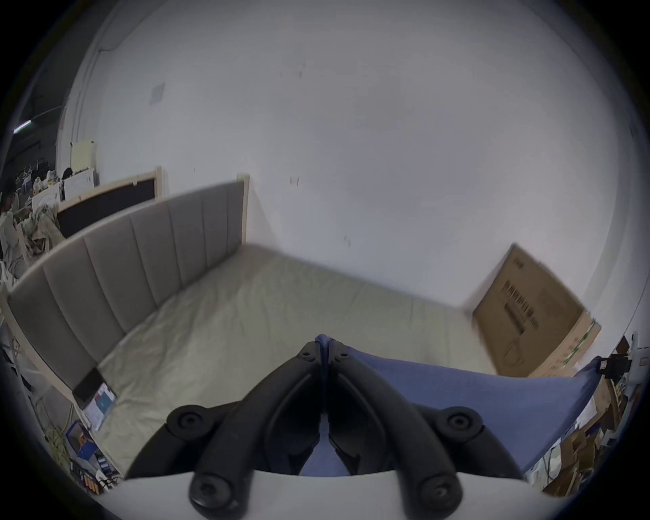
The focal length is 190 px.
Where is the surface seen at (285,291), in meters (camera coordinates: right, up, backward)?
(-0.169, -0.129, -0.796)

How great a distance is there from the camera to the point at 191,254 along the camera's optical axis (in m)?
0.658

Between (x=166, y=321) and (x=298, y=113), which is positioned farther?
(x=298, y=113)

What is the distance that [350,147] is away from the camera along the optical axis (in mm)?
773

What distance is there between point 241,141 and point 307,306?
91.4 cm

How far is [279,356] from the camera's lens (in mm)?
526

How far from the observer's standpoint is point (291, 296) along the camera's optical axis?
778 mm

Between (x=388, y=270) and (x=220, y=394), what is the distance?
924 millimetres

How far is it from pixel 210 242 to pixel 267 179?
1.423 feet

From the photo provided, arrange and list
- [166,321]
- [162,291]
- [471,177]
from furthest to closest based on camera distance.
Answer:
[471,177]
[162,291]
[166,321]

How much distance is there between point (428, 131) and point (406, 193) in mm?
319

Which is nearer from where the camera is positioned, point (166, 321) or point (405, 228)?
point (166, 321)

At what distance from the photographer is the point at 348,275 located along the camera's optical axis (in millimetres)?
1032

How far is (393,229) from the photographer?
0.901m

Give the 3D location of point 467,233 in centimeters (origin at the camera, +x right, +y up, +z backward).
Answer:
(72.9, 14.3, -80.8)

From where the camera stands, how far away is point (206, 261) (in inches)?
30.15

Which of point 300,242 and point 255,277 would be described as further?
point 300,242

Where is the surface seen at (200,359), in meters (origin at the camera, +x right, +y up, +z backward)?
(-0.362, -0.286, -0.432)

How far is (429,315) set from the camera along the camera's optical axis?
867 mm

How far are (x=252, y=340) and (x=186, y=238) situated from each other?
45.8 cm

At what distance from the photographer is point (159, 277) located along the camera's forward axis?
0.515 metres

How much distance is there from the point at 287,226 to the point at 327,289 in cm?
40.8

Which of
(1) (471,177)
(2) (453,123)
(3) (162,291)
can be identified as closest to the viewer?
(3) (162,291)
